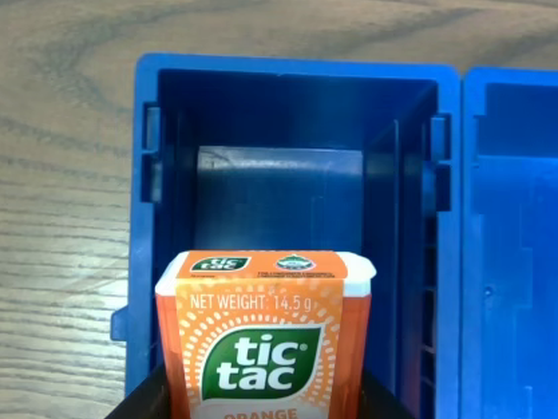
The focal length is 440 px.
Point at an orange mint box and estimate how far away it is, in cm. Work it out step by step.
Position in the image: (262, 311)
Edges: (165, 360), (361, 360)
Size in the image = 361 - 165 = 196 px
Real size ≈ 3.6 cm
Distance = focal length * real size / size in the image = 440 * 3.6 / 196 = 8.1 cm
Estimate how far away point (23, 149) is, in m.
0.214
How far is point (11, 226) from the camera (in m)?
0.212
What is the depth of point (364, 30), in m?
0.217
